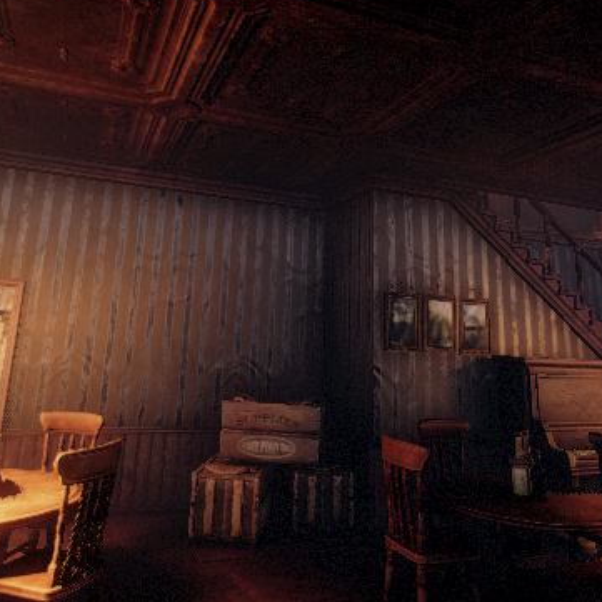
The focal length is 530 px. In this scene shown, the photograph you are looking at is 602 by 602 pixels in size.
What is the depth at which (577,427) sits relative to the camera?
20.9 ft

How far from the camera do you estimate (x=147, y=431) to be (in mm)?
6444

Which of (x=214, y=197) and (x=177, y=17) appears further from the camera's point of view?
(x=214, y=197)

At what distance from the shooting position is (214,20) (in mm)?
3297

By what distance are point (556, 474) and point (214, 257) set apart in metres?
4.67

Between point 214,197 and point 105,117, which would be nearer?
point 105,117

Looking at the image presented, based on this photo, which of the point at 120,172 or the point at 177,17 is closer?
the point at 177,17

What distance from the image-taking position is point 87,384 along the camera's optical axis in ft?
20.5

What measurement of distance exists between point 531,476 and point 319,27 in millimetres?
3651

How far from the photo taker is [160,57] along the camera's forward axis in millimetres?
3779

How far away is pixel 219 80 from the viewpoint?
163 inches

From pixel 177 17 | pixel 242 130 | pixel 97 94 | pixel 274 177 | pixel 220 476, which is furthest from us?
pixel 274 177

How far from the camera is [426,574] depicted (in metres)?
3.95

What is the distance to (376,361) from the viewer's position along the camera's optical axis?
628 cm

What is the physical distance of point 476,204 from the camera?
6941 millimetres

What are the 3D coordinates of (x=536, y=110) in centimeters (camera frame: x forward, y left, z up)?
(455, -206, 168)

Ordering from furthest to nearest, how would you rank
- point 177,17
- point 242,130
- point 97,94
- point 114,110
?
point 242,130 > point 114,110 > point 97,94 > point 177,17

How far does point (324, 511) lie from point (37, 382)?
339 cm

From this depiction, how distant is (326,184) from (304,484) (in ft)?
11.6

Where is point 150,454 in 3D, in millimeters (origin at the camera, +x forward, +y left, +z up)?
(6449, 1745, -1710)

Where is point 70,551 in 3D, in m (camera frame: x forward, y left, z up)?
(3.23, 1.31, -1.38)

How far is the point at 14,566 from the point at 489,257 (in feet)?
19.4

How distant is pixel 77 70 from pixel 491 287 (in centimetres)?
545
